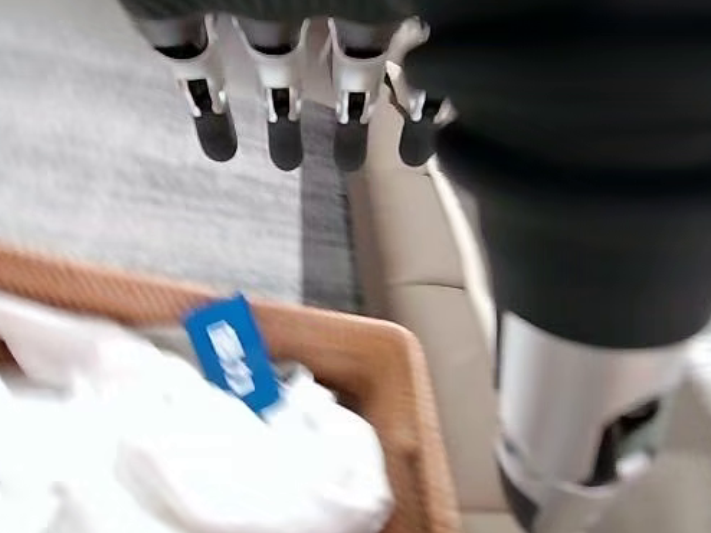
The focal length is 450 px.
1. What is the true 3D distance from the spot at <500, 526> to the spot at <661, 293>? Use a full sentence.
A straight line from the spot at <500, 526> to the spot at <661, 293> would be 31.0cm long.
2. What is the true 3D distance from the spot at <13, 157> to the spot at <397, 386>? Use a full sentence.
A straight line from the spot at <13, 157> to the spot at <397, 386> would be 67.7cm long.
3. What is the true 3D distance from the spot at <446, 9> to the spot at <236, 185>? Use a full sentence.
A straight line from the spot at <446, 9> to the spot at <236, 185> would be 83.3cm long.
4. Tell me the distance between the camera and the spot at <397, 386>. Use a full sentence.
Along the camera's viewing axis, the spot at <397, 386> is 40.6cm out.
